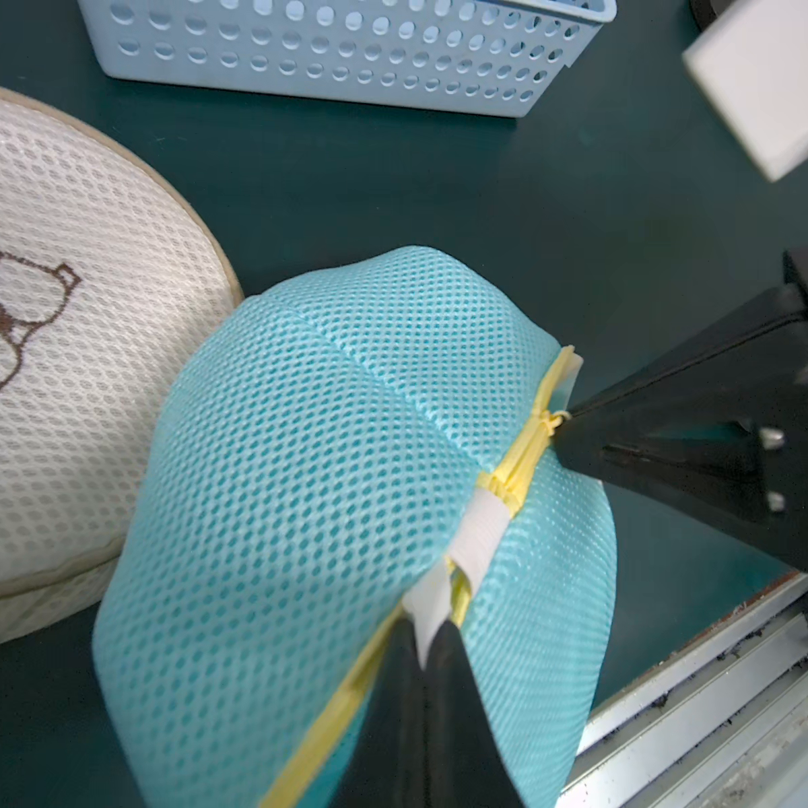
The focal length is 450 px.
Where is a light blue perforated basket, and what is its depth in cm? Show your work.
Pixel: (431, 54)
Edges: (97, 58), (576, 58)
Apparent size = 576 - 97 = 479 px
True size ≈ 26.4 cm
Depth = focal length × true size / apparent size = 450 × 26.4 / 479 = 24.8 cm
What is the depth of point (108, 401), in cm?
15.0
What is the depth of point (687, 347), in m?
0.128
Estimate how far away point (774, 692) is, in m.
0.292
